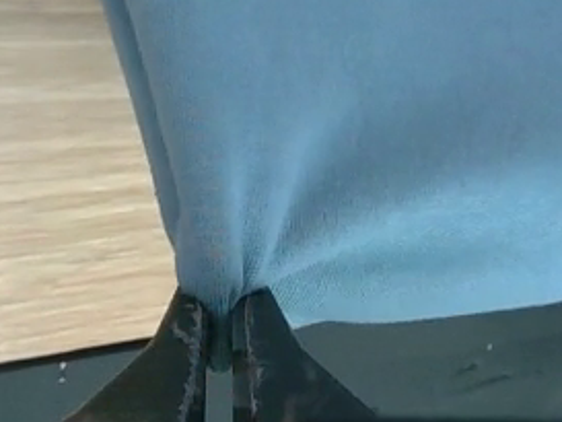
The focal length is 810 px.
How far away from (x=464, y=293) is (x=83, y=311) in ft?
0.524

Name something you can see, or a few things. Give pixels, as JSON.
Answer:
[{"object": "cloth", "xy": [449, 11]}]

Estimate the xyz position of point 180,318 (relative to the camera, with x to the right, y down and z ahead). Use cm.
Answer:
(-1.5, 1.6, 12.2)

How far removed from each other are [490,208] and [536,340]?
27.2 centimetres

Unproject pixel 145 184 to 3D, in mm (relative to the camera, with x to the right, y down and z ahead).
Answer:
(-48, -9, 283)

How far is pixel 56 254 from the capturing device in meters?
0.280

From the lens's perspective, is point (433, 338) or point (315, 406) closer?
point (315, 406)

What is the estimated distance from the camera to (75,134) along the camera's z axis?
0.263 meters

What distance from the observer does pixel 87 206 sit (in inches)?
10.91

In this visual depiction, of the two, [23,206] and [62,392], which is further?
[62,392]

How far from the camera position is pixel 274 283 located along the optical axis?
0.495ft

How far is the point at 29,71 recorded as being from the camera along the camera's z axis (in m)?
0.246

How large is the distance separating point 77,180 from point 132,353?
8.1 cm

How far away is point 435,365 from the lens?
0.399 metres

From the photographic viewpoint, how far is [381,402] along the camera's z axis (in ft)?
1.286

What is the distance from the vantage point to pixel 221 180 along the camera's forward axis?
5.58 inches

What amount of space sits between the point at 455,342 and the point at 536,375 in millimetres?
72

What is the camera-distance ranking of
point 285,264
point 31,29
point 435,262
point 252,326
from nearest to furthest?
point 252,326 < point 285,264 < point 435,262 < point 31,29
